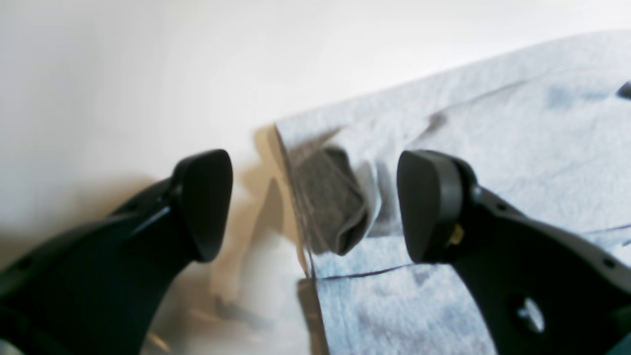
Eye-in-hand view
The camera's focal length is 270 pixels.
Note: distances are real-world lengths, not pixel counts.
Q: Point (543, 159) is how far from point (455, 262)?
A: ~162 mm
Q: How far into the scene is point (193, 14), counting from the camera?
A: ~170 mm
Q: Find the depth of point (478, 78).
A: ~179 mm
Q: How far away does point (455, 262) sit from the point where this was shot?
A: ~80 mm
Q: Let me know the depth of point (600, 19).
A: ~182 mm
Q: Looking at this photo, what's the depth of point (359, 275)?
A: ~182 mm
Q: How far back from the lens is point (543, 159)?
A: ~186 mm
